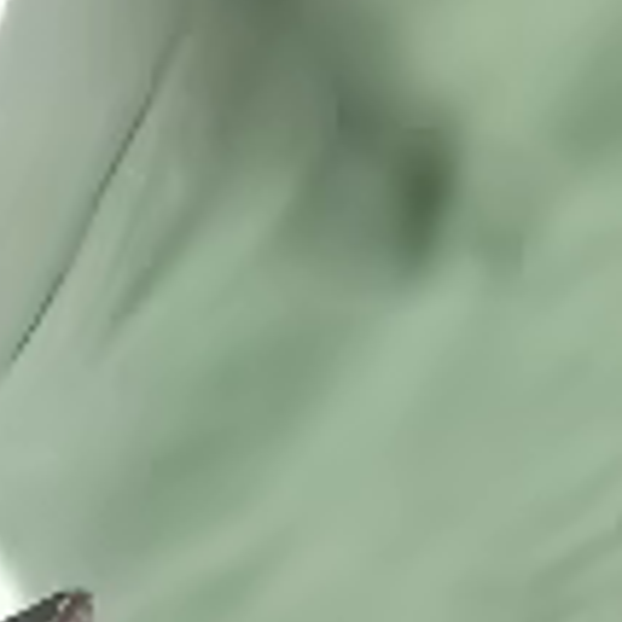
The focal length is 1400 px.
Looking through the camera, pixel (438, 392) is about 25.4 cm away.
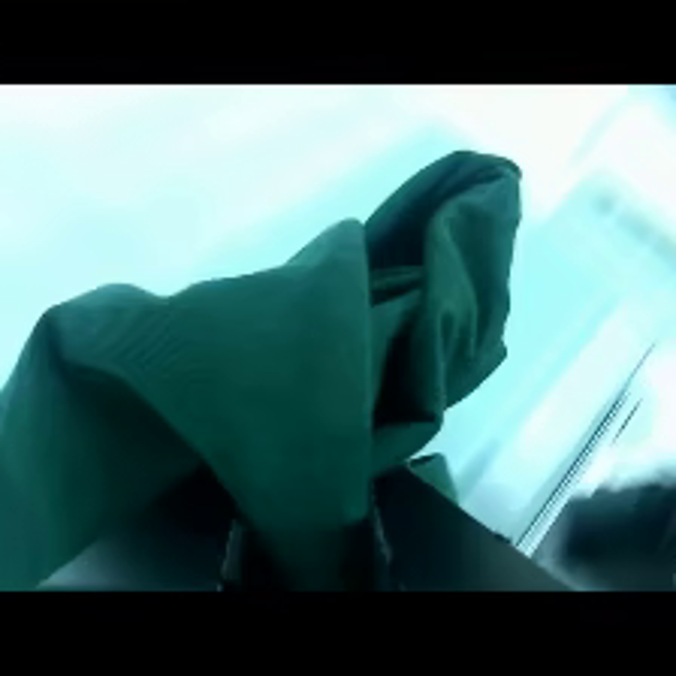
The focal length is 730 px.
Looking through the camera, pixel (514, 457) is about 54.5 cm away.
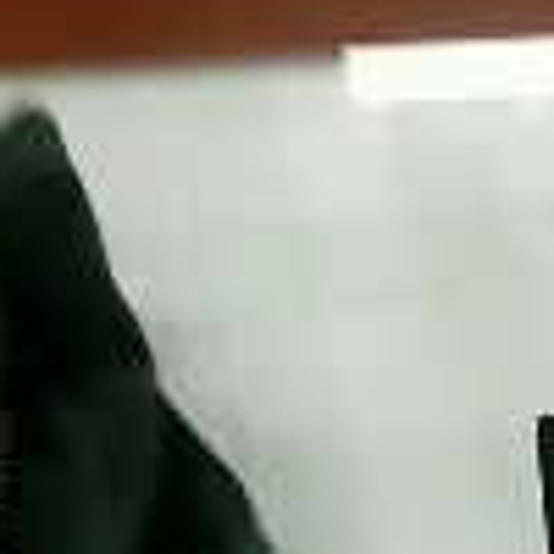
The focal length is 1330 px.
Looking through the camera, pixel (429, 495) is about 42.5 cm away.
